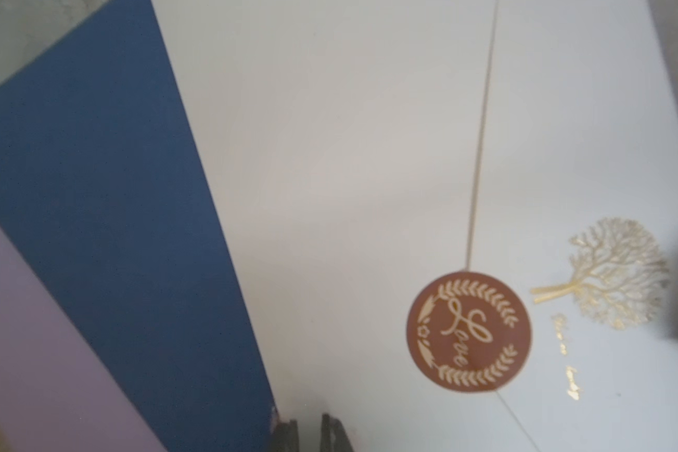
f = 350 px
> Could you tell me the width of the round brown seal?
33 mm
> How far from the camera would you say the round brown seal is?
93 mm
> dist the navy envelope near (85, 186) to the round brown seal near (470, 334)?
105 mm
